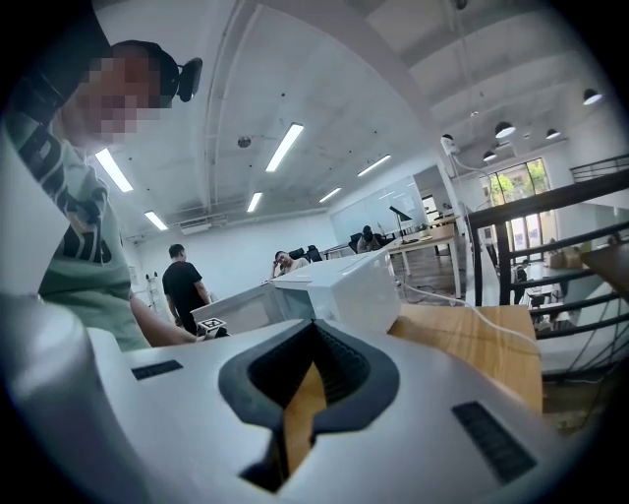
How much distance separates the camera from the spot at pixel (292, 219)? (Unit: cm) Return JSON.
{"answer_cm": 600.9}
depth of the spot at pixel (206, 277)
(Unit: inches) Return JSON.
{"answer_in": 166.0}
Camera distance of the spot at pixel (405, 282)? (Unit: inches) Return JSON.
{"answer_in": 93.1}
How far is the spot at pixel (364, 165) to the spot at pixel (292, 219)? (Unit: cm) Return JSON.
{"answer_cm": 351.1}
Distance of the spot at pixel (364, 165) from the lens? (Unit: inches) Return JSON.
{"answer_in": 198.6}
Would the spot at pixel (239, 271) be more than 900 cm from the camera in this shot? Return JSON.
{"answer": false}
